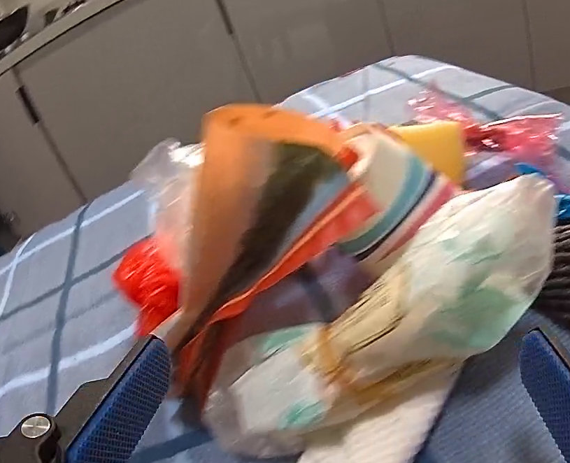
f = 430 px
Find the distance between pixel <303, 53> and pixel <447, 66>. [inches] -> about 31 in
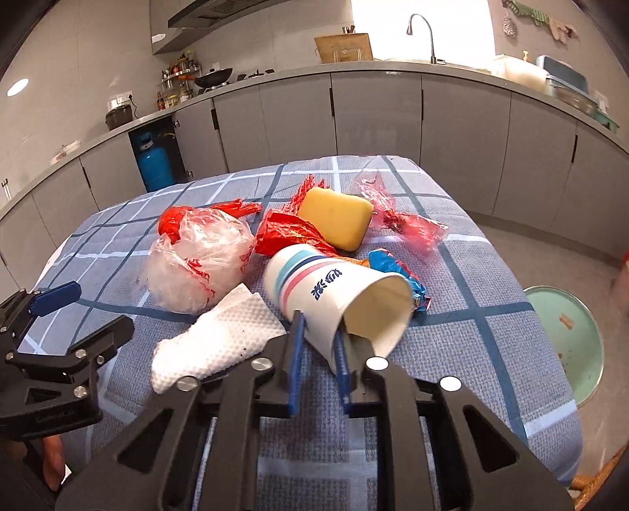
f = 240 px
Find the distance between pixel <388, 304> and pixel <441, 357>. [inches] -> about 2 in
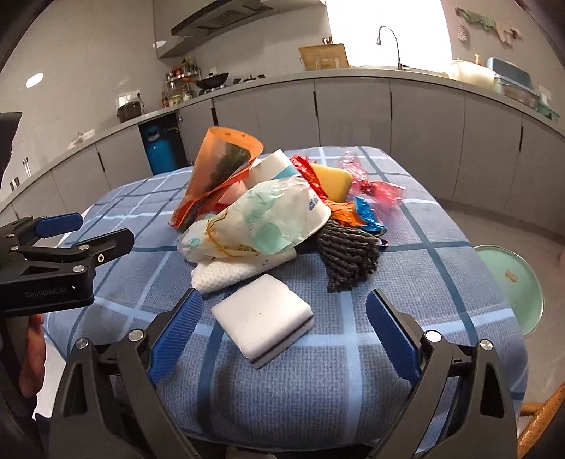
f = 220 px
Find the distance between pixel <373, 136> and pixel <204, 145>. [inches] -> about 44 in
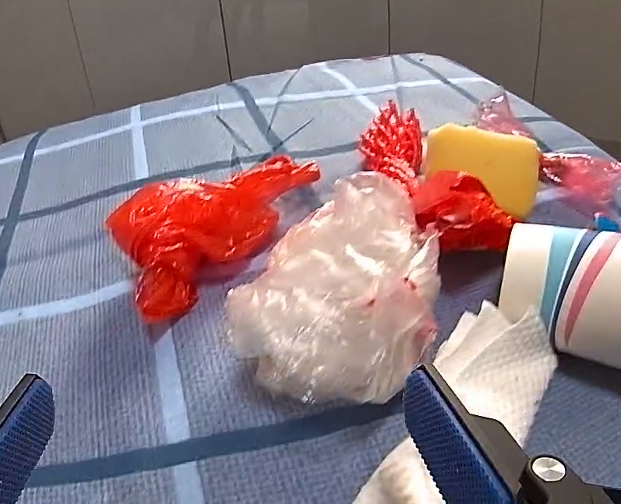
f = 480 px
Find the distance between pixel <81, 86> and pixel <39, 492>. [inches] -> about 53 in
